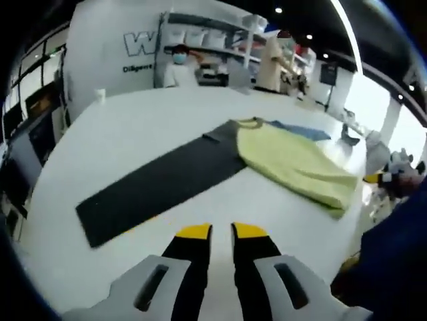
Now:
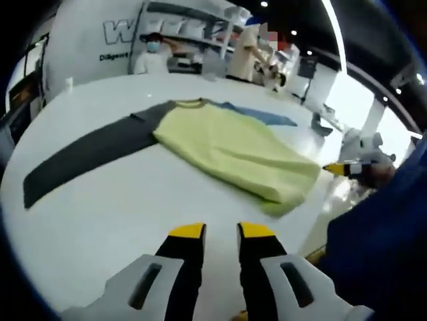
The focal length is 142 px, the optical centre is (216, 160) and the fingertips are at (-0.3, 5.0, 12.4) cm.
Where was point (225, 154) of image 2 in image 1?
[298, 173]
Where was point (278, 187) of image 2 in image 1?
[338, 197]
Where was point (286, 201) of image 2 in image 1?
[345, 208]
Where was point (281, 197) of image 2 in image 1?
[342, 205]
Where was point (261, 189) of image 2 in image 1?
[328, 200]
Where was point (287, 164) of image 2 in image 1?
[336, 178]
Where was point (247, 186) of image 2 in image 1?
[319, 198]
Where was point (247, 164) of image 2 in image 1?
[314, 180]
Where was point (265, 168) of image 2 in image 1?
[324, 183]
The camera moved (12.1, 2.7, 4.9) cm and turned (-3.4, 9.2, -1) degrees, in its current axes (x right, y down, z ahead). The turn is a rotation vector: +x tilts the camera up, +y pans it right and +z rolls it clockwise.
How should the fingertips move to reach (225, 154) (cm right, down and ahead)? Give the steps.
Match in image 1: (298, 173)
Lens distortion: too large to triangulate
Depth ≈ 26.1 cm
Right of the camera ≈ 1.5 cm
Down from the camera ≈ -1.0 cm
From the fingertips = (right, down, depth) − fingertips = (1.5, -1.0, 26.1) − (-0.3, 5.0, 12.4) = (1.8, -6.0, 13.7) cm
Between the fingers? no
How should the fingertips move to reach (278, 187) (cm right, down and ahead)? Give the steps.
Match in image 1: (338, 197)
Lens distortion: too large to triangulate
Depth ≈ 22.4 cm
Right of the camera ≈ 10.5 cm
Down from the camera ≈ 4.6 cm
From the fingertips = (right, down, depth) − fingertips = (10.5, 4.6, 22.4) − (-0.3, 5.0, 12.4) = (10.8, -0.4, 10.0) cm
Between the fingers? no
